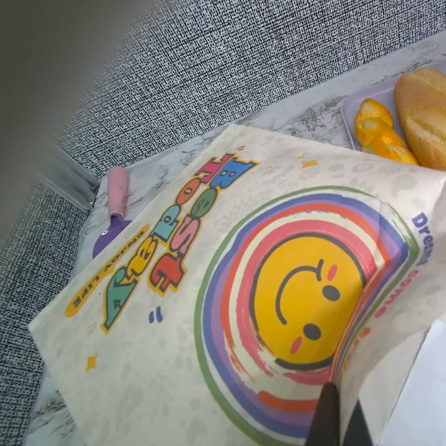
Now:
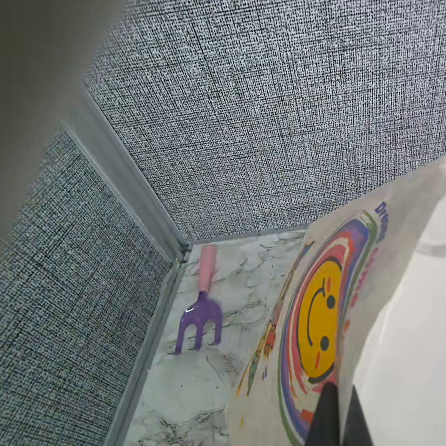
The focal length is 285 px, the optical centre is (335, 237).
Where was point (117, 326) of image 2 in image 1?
[13, 281]
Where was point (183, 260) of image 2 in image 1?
[95, 199]
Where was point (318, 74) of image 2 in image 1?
out of view
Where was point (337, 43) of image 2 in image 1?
out of view
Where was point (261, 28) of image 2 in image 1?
out of view
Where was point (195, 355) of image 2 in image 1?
hidden
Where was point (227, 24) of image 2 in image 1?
out of view
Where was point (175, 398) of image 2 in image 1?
hidden
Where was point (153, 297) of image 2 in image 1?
[69, 248]
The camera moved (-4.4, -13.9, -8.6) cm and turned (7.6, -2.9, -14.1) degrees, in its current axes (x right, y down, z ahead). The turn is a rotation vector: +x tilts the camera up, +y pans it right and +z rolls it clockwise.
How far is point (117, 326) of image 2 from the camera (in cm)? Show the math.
In image 1: (13, 281)
Lens distortion: small, but non-square pixels can throw off triangulation
Depth by eye ≈ 48.3 cm
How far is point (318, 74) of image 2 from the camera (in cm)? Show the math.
In image 1: out of view, so can't triangulate
Depth by eye ≈ 45.9 cm
